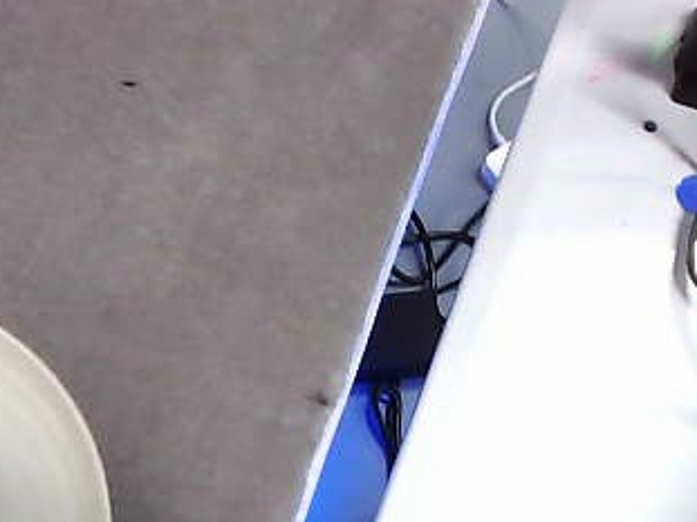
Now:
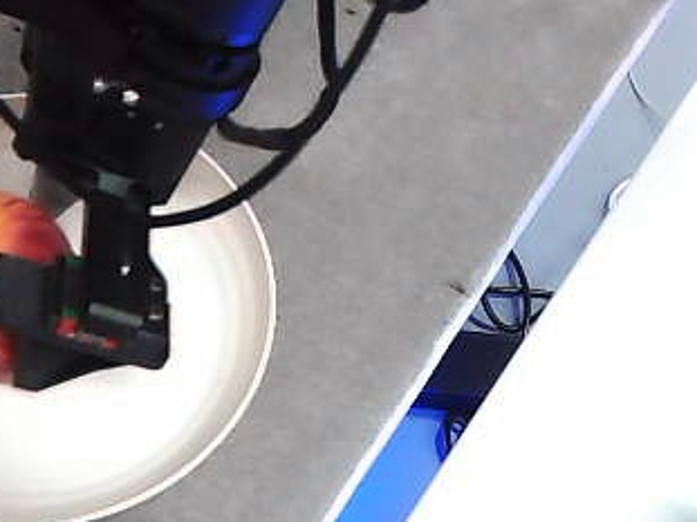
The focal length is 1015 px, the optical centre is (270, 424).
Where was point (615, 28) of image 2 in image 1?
[437, 34]
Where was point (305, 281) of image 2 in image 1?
[139, 434]
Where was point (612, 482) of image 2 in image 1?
out of view
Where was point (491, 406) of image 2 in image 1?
out of view
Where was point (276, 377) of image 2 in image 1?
out of view
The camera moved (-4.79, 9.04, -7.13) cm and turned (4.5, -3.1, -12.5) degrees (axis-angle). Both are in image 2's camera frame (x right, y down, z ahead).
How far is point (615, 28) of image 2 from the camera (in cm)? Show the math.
In image 1: (437, 34)
Lens distortion: small
Corrected for the turn = (437, 34) rotated by (-4.5, 3.1, 12.5) degrees = (560, 168)
Parallax in y = 168 - 28 = 140 px
Pixels from centre = 168 - 424 = -256 px
Depth = (focal length · move down - pixels from centre · move ahead) / parallax = (1015 · 9.04 - (-256) · (-7.13)) / 140 = (9175.6 - 1825.28) / 140 = 7350.32 / 140 = 52.5 cm
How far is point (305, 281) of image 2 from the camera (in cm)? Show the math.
In image 1: (139, 434)
Lens distortion: small
Corrected for the turn = (139, 434) rotated by (-4.5, 3.1, 12.5) degrees = (186, 490)
Parallax in y = 490 - 281 = 209 px
Pixels from centre = 490 - 424 = 66 px
Depth = (focal length · move down - pixels from centre · move ahead) / parallax = (1015 · 9.04 - 66 · (-7.13)) / 209 = (9175.6 - (-470.58)) / 209 = 9646.18 / 209 = 46.2 cm
